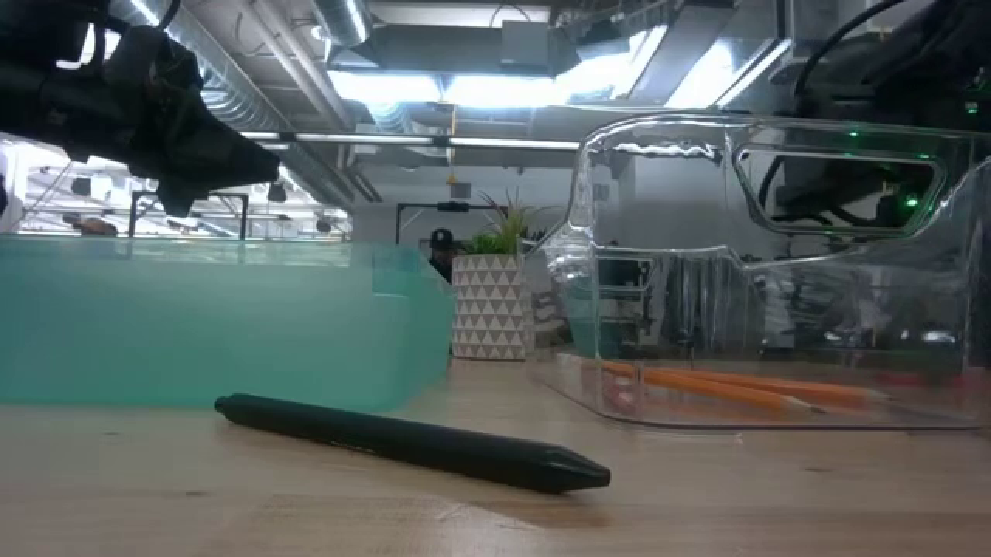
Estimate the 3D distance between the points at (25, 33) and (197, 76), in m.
0.11
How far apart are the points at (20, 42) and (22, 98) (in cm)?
5.0
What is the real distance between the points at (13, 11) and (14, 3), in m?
0.006
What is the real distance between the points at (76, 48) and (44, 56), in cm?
2.7
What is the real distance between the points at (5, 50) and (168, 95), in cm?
11.7
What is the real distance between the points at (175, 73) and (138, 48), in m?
0.09
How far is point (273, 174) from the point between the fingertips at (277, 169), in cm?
0.7
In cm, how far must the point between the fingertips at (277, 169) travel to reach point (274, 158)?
1.3
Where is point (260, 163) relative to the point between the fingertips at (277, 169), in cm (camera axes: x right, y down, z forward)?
-0.6, -0.1, -1.9
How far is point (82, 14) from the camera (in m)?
0.38
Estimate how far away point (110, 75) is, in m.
0.31
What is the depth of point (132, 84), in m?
0.31
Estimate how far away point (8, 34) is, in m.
0.36
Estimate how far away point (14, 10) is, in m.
0.35
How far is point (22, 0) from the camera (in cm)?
35.0
